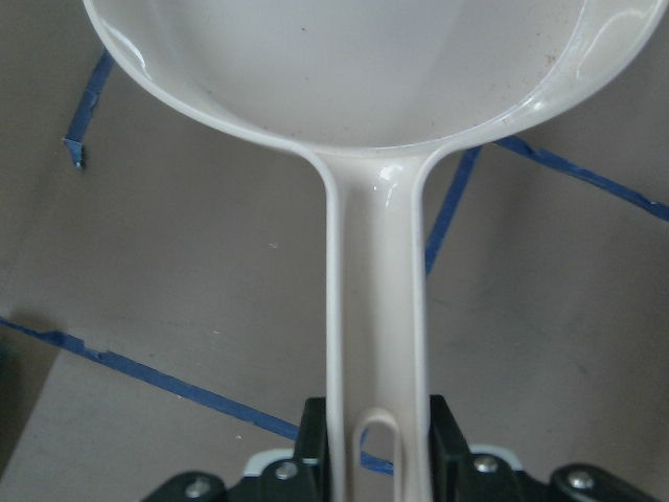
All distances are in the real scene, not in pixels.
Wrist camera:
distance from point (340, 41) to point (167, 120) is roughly 14.4 centimetres
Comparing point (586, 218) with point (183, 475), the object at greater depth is point (586, 218).
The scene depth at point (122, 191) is 29.9 centimetres.
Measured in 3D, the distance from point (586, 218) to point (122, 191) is 29.3 centimetres.
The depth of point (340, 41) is 19.9 centimetres.
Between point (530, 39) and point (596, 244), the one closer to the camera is point (530, 39).
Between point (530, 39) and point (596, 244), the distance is 16.6 centimetres.
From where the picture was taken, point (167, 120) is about 29.8 centimetres away.
